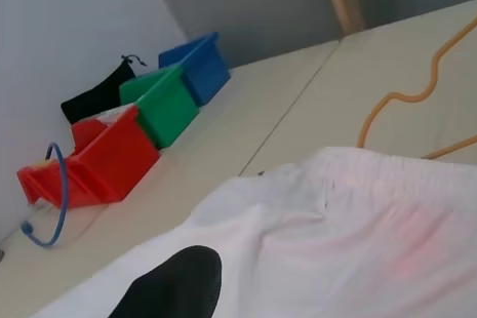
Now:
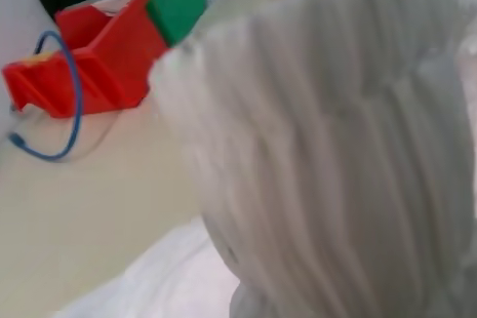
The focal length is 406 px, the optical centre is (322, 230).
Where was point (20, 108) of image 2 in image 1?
[33, 202]
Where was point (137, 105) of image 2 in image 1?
[123, 198]
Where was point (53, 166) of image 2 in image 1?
[47, 251]
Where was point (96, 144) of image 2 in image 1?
[82, 233]
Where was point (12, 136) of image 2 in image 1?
[24, 225]
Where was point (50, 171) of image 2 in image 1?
[42, 257]
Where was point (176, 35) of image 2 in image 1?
[166, 138]
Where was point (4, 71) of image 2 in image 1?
[18, 173]
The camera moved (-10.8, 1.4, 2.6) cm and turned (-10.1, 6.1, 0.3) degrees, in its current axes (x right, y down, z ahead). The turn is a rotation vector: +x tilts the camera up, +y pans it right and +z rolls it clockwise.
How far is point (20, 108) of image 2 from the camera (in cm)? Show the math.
Match in image 1: (33, 202)
Lens distortion: too large to triangulate
Depth by eye ≈ 48.5 cm
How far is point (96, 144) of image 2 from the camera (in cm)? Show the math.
Match in image 1: (82, 233)
Lens distortion: small
Without the rotation = (82, 233) rotated by (10.1, -6.1, -0.3) degrees = (15, 160)
Parallax in x = 15 − 96 = -81 px
Pixels from centre = 15 − 322 = -307 px
Depth = (focal length × move right − pixels from centre × move ahead) ÷ parallax = (406 × (-10.8) − (-307) × 2.6) ÷ (-81) = (-4384.8 − (-798.2)) ÷ (-81) = -3586.6 ÷ (-81) = 44.3 cm
